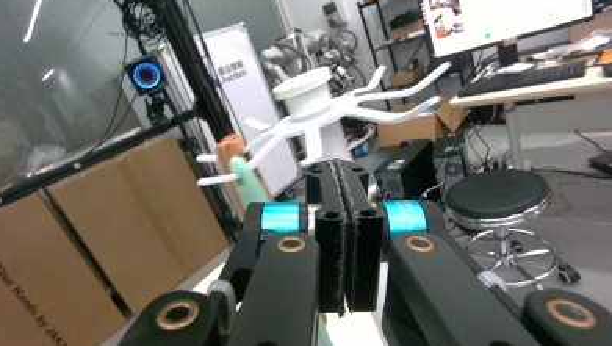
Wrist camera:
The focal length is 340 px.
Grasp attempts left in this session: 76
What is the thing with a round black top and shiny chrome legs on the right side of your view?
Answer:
A rolling stool
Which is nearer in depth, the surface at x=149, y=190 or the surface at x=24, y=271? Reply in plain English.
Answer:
Between the surface at x=149, y=190 and the surface at x=24, y=271, the one that comes first in depth is the surface at x=24, y=271.
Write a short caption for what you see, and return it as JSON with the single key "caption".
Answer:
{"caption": "A black gripper in a cluttered robotics workspace, with a white branched rack behind it"}
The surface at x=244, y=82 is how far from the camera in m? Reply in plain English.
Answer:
The camera is separated from the surface at x=244, y=82 by 2.45 meters.
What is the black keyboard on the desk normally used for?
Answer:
It is used for typing text and commands into a computer.
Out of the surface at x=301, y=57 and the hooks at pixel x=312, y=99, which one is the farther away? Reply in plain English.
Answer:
Comparing the hooks at pixel x=312, y=99 and the surface at x=301, y=57, the more distant object is the surface at x=301, y=57.
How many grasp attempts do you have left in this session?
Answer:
76 grasp attempts
